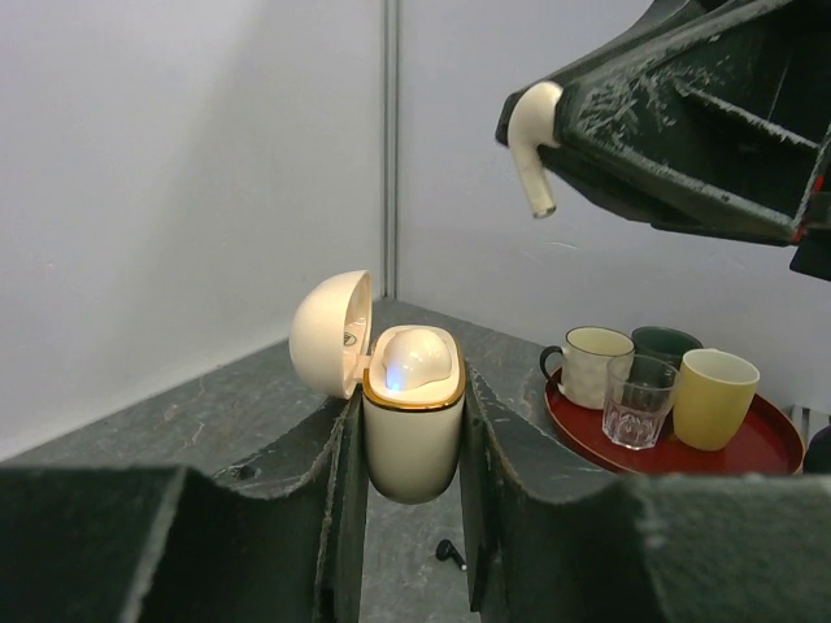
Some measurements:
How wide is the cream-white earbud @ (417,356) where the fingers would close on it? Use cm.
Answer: 1.5 cm
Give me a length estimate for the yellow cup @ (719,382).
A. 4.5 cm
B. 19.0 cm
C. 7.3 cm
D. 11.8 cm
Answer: D. 11.8 cm
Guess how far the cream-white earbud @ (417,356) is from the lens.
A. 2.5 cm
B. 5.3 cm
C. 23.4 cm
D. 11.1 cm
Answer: D. 11.1 cm
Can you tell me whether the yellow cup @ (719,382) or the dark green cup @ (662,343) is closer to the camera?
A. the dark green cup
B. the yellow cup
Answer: B. the yellow cup
